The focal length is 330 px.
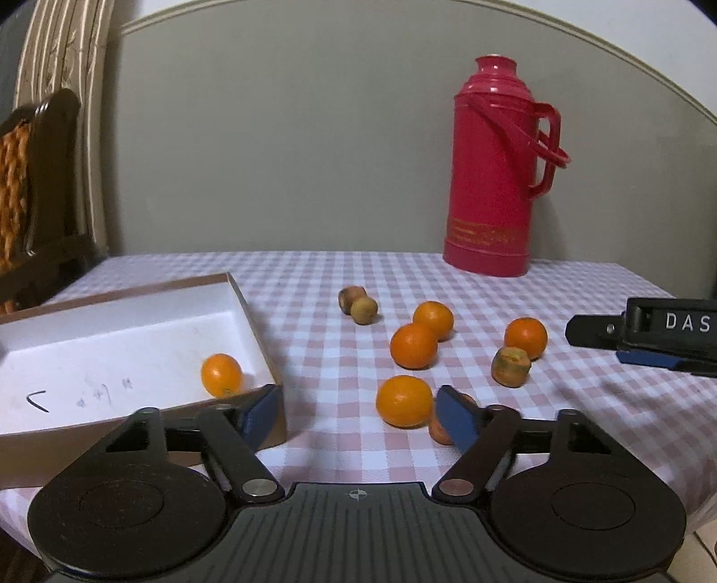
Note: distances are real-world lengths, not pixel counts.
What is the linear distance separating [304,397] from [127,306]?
216mm

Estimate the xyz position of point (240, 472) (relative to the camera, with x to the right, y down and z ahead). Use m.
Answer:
(-0.026, 0.036, 0.065)

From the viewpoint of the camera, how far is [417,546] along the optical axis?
0.046m

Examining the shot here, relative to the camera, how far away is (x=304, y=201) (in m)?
0.585

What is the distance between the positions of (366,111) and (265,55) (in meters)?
0.225

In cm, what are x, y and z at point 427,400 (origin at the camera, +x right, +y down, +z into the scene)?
(4.2, 5.6, 19.8)

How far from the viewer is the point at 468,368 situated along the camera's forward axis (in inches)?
10.47

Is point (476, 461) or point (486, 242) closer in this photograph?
point (476, 461)

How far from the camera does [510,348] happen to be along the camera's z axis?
251 millimetres

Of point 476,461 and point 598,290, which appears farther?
point 598,290

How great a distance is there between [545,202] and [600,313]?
311mm

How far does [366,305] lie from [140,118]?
0.620 meters

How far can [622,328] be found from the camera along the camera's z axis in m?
0.127

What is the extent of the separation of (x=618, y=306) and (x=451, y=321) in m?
0.320

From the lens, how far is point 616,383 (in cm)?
23.3

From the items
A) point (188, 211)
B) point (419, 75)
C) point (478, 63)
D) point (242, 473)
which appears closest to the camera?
point (242, 473)

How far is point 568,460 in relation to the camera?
0.206ft

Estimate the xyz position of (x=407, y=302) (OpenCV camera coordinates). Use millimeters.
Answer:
(57, -8, 388)

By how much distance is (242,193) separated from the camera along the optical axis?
1.881ft

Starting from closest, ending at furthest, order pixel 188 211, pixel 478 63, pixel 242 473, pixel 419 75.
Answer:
pixel 242 473 → pixel 478 63 → pixel 419 75 → pixel 188 211

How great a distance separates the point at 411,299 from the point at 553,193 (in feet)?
1.450

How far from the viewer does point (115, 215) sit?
1.877ft

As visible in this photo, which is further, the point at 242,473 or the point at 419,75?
the point at 419,75
